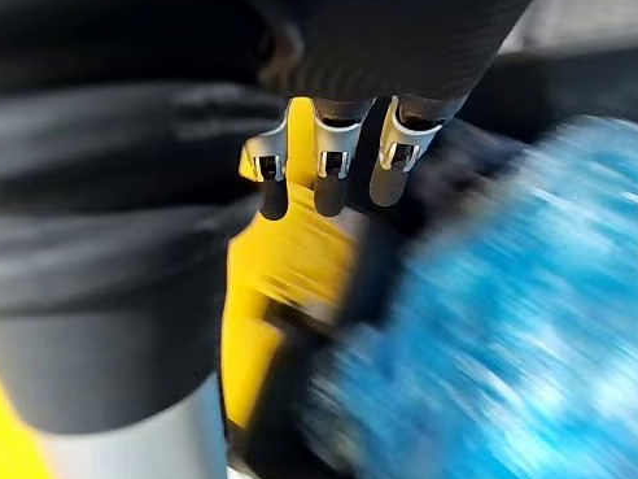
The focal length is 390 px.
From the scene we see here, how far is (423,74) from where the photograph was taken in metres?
0.070

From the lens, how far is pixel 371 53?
6.4cm

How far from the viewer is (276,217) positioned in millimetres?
161

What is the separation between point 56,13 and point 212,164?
0.077 ft

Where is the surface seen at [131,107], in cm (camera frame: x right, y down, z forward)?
(-2.1, -1.5, 4.3)

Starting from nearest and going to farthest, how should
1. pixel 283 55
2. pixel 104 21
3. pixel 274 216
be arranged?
1. pixel 104 21
2. pixel 283 55
3. pixel 274 216

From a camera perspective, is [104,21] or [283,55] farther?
[283,55]

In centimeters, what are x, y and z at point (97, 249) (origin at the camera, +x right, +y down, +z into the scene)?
(-2.7, 0.1, 4.7)

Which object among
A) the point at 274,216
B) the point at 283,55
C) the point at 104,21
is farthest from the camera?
the point at 274,216

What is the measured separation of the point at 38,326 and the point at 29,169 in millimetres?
21

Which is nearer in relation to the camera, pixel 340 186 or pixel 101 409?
pixel 101 409

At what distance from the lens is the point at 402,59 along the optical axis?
6.5 centimetres

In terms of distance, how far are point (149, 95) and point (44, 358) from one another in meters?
0.037

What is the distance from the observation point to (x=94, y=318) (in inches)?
1.97

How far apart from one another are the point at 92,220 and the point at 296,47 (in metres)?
0.038

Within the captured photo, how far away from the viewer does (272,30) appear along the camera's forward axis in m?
0.053

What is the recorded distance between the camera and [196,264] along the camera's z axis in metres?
0.056

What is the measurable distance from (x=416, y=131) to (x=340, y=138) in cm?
2.6

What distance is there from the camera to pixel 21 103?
3.8cm

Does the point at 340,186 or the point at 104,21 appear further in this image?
the point at 340,186

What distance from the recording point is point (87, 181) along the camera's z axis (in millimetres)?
44

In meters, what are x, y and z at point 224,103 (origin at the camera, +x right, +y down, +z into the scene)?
(-0.013, -0.018, 0.052)
